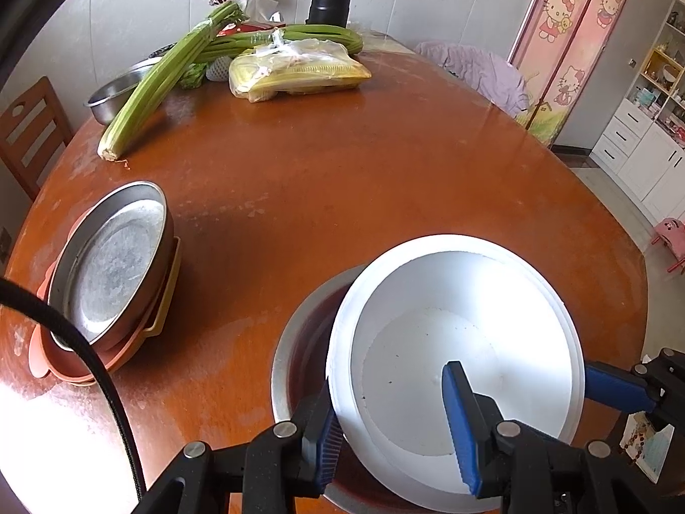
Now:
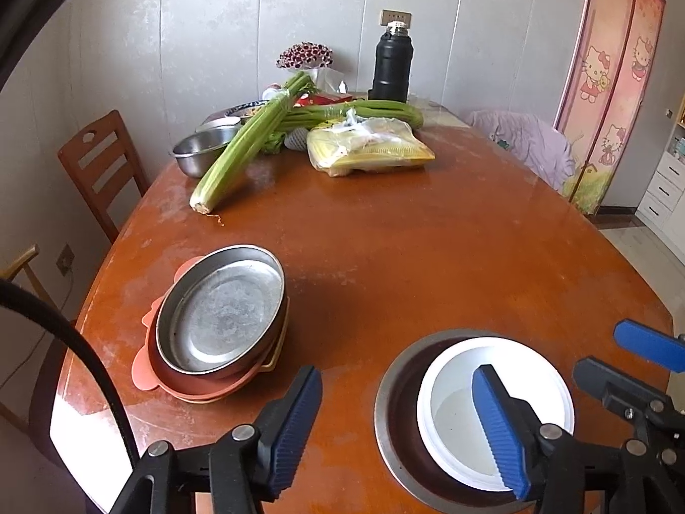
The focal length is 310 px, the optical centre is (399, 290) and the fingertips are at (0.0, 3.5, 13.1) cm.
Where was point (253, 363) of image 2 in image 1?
[135, 327]
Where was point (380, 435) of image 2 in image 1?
[276, 401]
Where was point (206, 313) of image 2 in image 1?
[96, 273]
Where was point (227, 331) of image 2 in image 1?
[114, 290]
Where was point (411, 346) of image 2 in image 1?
[325, 284]
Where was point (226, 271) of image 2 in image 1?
[118, 217]
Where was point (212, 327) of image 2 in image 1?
[100, 287]
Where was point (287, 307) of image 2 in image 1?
[176, 252]
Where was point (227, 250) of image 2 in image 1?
[118, 193]
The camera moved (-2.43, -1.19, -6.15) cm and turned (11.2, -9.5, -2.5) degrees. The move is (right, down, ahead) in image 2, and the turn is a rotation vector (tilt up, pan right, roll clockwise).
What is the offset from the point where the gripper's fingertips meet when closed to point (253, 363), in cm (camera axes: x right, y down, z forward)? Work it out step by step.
Same point in image 1: (135, 327)
Lens distortion: too large to triangulate
Estimated depth ~ 21.2 cm
Right of the camera ~ -11.1 cm
Down from the camera ~ 5.5 cm
Offset = (right, down, depth) - fingertips = (-11.1, 5.5, 21.2) - (0.0, 3.5, 13.1) = (-11.1, 2.0, 8.1) cm
Between the fingers? no
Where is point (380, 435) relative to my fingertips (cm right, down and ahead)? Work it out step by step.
Same point in image 1: (276, 401)
Lens distortion: too large to triangulate
Estimated depth ~ 17.8 cm
Right of the camera ~ -1.2 cm
Down from the camera ~ 9.0 cm
Offset = (right, down, depth) - fingertips = (-1.2, 9.0, 17.8) - (0.0, 3.5, 13.1) = (-1.2, 5.5, 4.7) cm
Between the fingers? no
